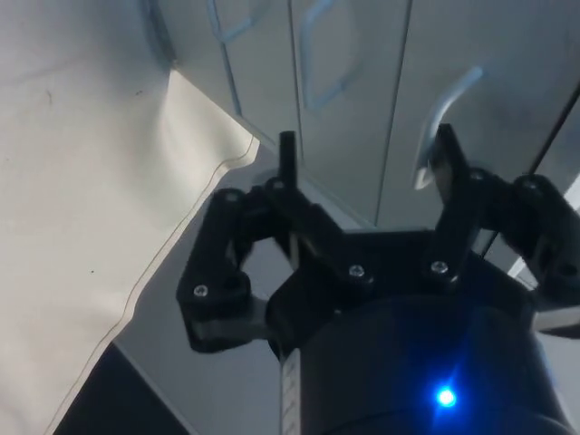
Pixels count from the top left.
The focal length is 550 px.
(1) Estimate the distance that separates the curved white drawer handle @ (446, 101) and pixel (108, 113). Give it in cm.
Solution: 35.1 cm.
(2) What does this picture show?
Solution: A black robotic gripper with a glowing blue light is held close to a row of grey panels with curved handles, next to a cream-coloured surface.
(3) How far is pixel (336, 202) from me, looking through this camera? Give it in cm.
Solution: 43.8 cm.
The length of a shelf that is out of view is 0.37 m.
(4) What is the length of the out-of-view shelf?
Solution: 0.37 m
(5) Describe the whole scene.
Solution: A black two-fingered gripper reaches in from the bottom of the view, with a bright blue light on its body. Beyond it are grey panels, several with curved bar handles, one of which appears near the gripper's right finger. A pale cream surface with a wavy edge fills much of the left side, and a dark area lies at the bottom left.
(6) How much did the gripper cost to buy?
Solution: The photo can't tell.
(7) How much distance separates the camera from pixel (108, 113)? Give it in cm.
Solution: 48.9 cm.
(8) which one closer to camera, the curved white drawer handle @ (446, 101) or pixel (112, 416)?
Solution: The curved white drawer handle @ (446, 101).
